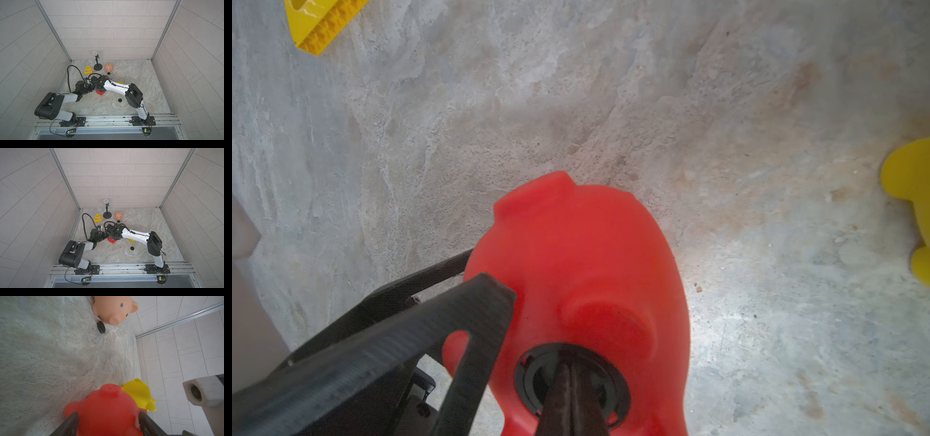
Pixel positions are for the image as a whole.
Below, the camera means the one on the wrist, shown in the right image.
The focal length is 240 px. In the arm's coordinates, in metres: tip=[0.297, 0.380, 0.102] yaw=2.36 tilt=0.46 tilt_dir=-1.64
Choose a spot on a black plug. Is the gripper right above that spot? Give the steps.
Black plug: pixel (530, 377)
Going straight down, the gripper lands at: (609, 289)
Gap right in the image ≈ -0.012 m
Gap up in the image ≈ 0.002 m
Image right, in the arm's axes = (cos(yaw), sin(yaw)) = (cos(2.36), sin(2.36)) = (-0.710, 0.704)
Image up, in the arm's axes = (-sin(yaw), cos(yaw)) = (-0.704, -0.710)
Move = gap right × image right + gap up × image up = -0.012 × (-0.710, 0.704) + 0.002 × (-0.704, -0.710) = (0.007, -0.010) m
Target = tip + move = (0.297, 0.380) + (0.007, -0.010) = (0.304, 0.370) m
Length of the move = √(0.007² + (-0.010)²) = 0.012 m
Lined up (within 0.02 m)? 0.012 < 0.02, so yes
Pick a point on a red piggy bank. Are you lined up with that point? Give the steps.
Red piggy bank: pixel (583, 264)
Going straight down, the gripper lands at: (609, 289)
Gap right in the image ≈ 0.007 m (measured in the arm's xy plane; from this camera angle, the point appears left of the landing spot)
Gap up in the image ≈ 0.042 m
Image right, in the arm's axes = (cos(yaw), sin(yaw)) = (cos(2.36), sin(2.36)) = (-0.710, 0.704)
Image up, in the arm's axes = (-sin(yaw), cos(yaw)) = (-0.704, -0.710)
Move = gap right × image right + gap up × image up = 0.007 × (-0.710, 0.704) + 0.042 × (-0.704, -0.710) = (-0.035, -0.025) m
Target = tip + move = (0.297, 0.380) + (-0.035, -0.025) = (0.262, 0.355) m
Length of the move = √((-0.035)² + (-0.025)²) = 0.043 m
Lined up (within 0.02 m)? 0.043 ≥ 0.02, so no
